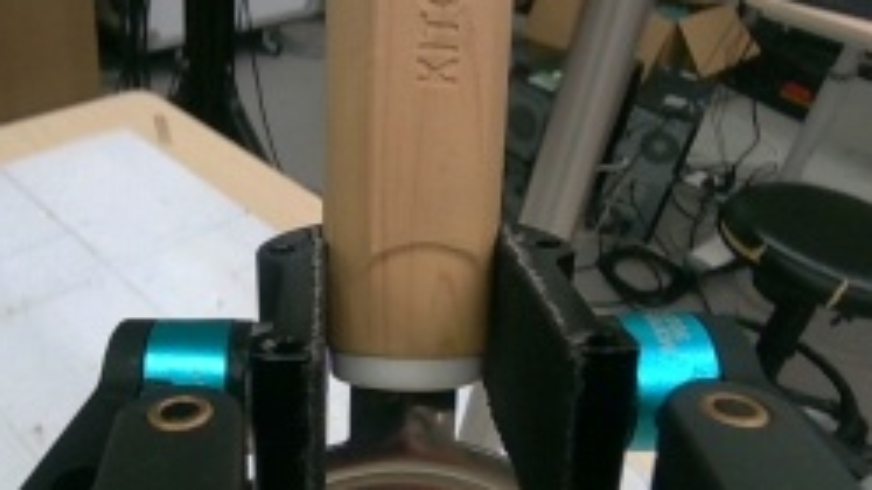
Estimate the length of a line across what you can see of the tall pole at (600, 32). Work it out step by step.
True size ≈ 1.5 cm
Edges: (578, 25), (634, 43)
Size in the image = √((634 − 578)² + (43 − 25)²) = 59 px
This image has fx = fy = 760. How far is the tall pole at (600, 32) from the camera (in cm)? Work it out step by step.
Distance = focal length × true size ÷ size in the image = 760 × 1.5 ÷ 59 = 19.3 cm
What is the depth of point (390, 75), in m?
0.092
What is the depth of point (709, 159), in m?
2.126
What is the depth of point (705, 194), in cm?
197.7
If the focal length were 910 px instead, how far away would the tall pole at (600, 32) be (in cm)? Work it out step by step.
Distance = focal length × true size ÷ size in the image = 910 × 1.5 ÷ 59 = 23.1 cm
